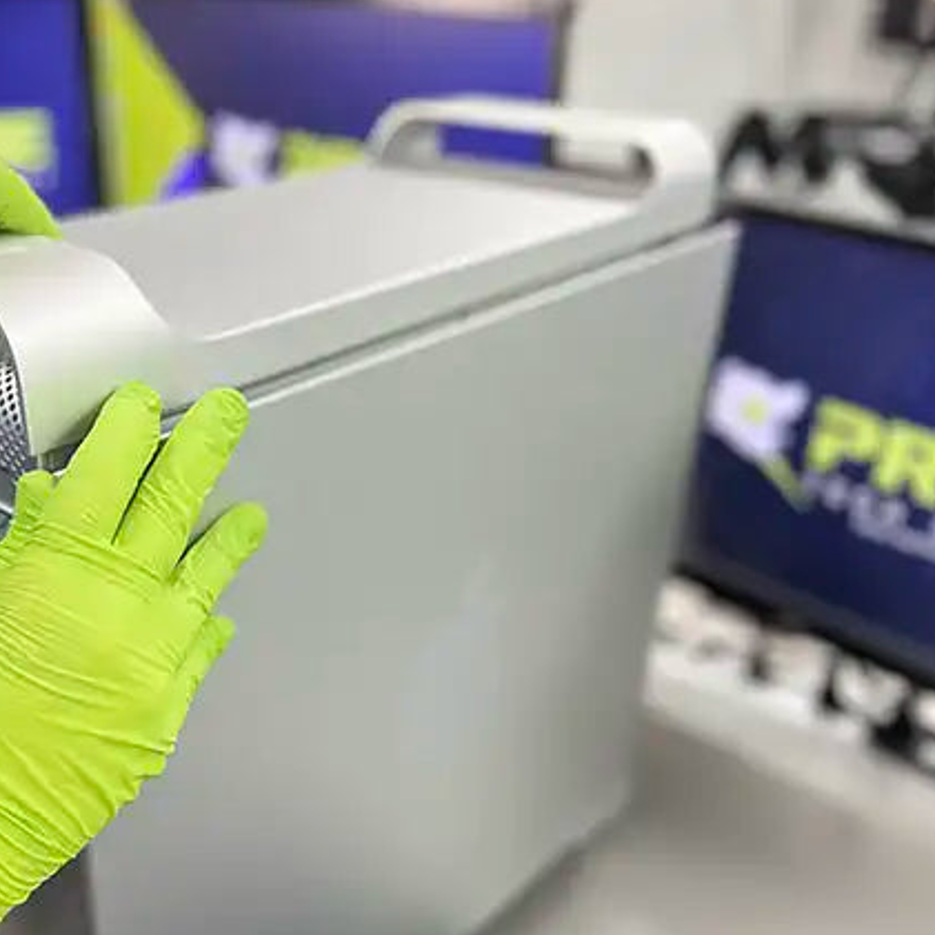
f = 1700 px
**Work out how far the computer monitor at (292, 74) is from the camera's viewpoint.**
The computer monitor at (292, 74) sits about 1.314m away.

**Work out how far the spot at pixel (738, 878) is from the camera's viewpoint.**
The spot at pixel (738, 878) sits about 0.976m away.

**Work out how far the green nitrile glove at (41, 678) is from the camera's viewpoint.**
The green nitrile glove at (41, 678) sits about 0.625m away.

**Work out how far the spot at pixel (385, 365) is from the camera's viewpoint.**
The spot at pixel (385, 365) sits about 0.691m away.

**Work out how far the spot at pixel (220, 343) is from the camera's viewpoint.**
The spot at pixel (220, 343) sits about 0.644m away.

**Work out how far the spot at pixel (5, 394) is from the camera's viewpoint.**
The spot at pixel (5, 394) sits about 0.604m away.

